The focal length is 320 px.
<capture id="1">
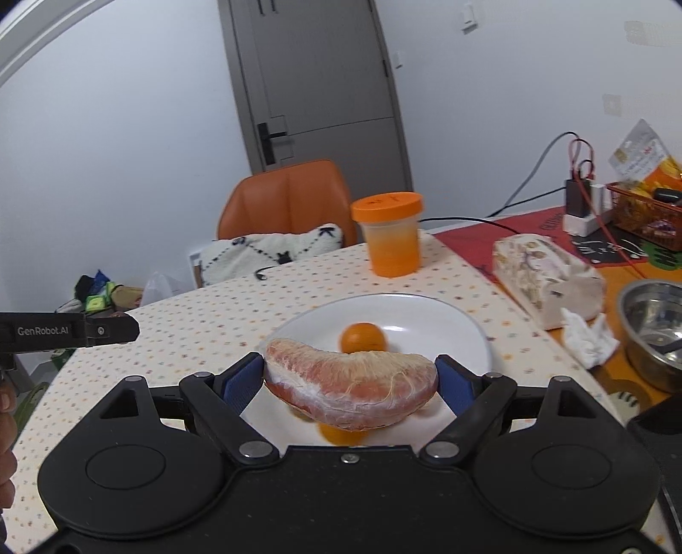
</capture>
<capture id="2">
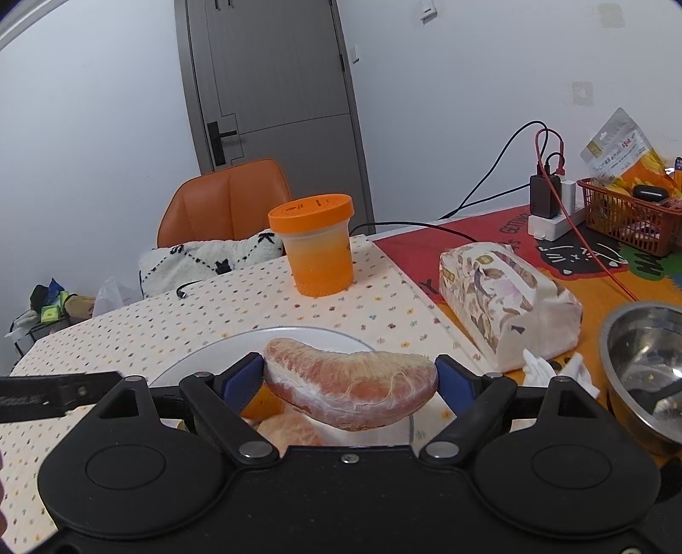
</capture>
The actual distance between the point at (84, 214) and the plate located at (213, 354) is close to 6 feet.
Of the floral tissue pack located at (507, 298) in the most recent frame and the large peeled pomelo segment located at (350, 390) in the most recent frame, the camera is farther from the floral tissue pack.
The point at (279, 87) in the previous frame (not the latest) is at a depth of 5 feet.
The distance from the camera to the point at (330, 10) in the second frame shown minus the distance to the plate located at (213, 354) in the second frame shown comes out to 3 feet.
